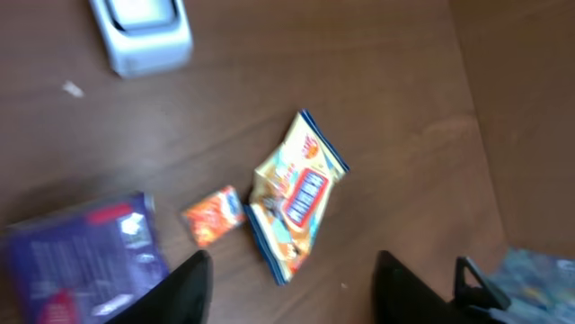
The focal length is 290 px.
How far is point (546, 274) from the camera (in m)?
0.782
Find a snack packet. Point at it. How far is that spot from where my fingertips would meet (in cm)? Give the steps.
Where the fingertips would meet: at (285, 266), depth ≈ 9.5 cm
Snack packet: at (296, 176), depth ≈ 44.3 cm
Forward = object depth − fingertip depth = 44.3 − 9.5 = 34.8 cm
Right of the fingertips ≈ 1.4 cm
Down from the fingertips ≈ -1.3 cm
Straight-line distance = √(forward² + right² + down²) = √(34.8² + 1.4² + (-1.3)²) = 34.9 cm
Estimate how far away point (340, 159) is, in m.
0.491
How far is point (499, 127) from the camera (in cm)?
75.8
